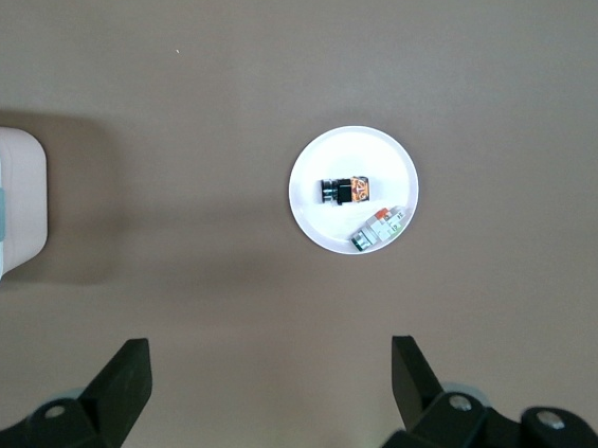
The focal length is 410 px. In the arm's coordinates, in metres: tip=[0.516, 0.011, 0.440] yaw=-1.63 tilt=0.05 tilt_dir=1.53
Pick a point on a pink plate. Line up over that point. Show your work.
Pink plate: at (316, 214)
Spot straight below the gripper: (302, 201)
Offset right in the image ≈ 0.021 m
Offset up in the image ≈ -0.020 m
Image right, in the arm's axes = (cos(yaw), sin(yaw)) = (cos(-1.63), sin(-1.63)) = (-0.059, -0.998)
Image up, in the arm's axes = (-sin(yaw), cos(yaw)) = (0.998, -0.059)
Move = offset right · image right + offset up · image up = 0.021 · (-0.059, -0.998) + (-0.020) · (0.998, -0.059) = (-0.021, -0.020) m
Goal = tip + move = (0.516, 0.011) + (-0.021, -0.020) = (0.495, -0.009) m
Length of the move = √((-0.021)² + (-0.020)²) = 0.029 m
Already lined up (within 0.02 m)? 0.029 ≥ 0.02, so no
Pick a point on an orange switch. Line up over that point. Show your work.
Orange switch: at (344, 190)
Spot straight below the gripper: (302, 201)
Offset right in the image ≈ 0.059 m
Offset up in the image ≈ 0.019 m
Image right, in the arm's axes = (cos(yaw), sin(yaw)) = (cos(-1.63), sin(-1.63)) = (-0.059, -0.998)
Image up, in the arm's axes = (-sin(yaw), cos(yaw)) = (0.998, -0.059)
Move = offset right · image right + offset up · image up = 0.059 · (-0.059, -0.998) + 0.019 · (0.998, -0.059) = (0.015, -0.060) m
Goal = tip + move = (0.516, 0.011) + (0.015, -0.060) = (0.531, -0.049) m
Length of the move = √(0.015² + (-0.060)²) = 0.062 m
Already lined up (within 0.02 m)? 0.062 ≥ 0.02, so no
